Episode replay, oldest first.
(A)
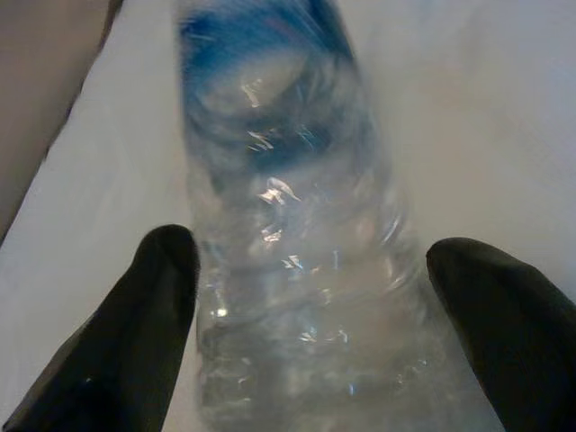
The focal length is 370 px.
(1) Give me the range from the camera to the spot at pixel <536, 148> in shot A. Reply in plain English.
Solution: The range from the camera to the spot at pixel <536, 148> in shot A is 4.5 inches.
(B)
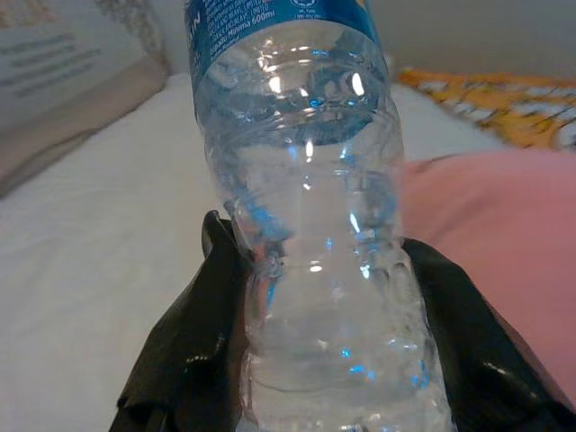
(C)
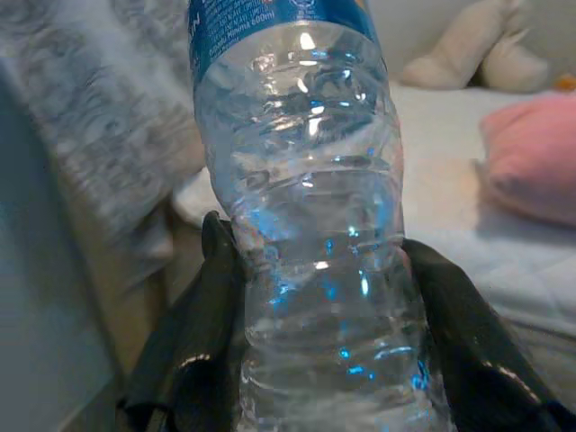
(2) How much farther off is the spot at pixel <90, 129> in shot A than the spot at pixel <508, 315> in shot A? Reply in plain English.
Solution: Subtracting the depth of the spot at pixel <508, 315> in shot A from that of the spot at pixel <90, 129> in shot A gives 6.5 inches.
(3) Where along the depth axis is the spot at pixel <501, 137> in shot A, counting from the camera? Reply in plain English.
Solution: The camera depth at the spot at pixel <501, 137> in shot A is 4.8 inches.
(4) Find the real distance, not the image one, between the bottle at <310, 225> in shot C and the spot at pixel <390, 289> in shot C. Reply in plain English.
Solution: Measured point to point, the bottle at <310, 225> in shot C and the spot at pixel <390, 289> in shot C are 0.8 inches apart.
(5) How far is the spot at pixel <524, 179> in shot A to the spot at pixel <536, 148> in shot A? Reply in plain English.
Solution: From the spot at pixel <524, 179> in shot A to the spot at pixel <536, 148> in shot A it is 0.5 inches.
